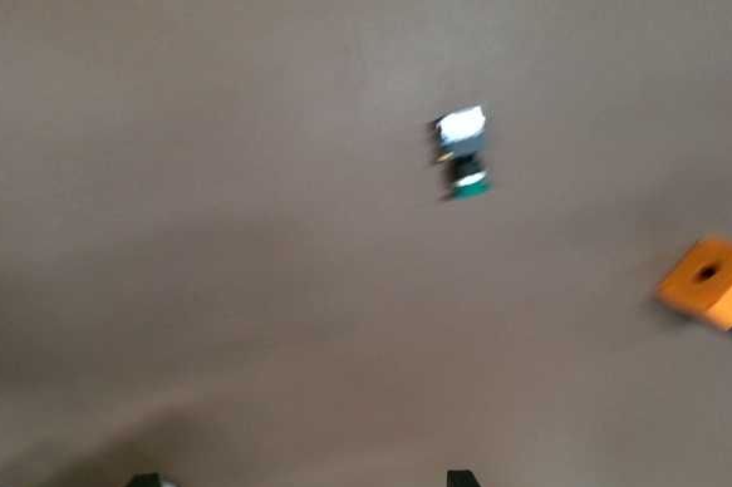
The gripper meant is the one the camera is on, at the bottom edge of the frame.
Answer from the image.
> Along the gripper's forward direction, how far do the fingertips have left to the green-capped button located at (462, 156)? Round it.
31 cm
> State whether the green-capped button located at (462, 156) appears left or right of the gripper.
right
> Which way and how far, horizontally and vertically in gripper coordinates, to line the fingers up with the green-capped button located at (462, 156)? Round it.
right by 13 cm, up by 16 cm
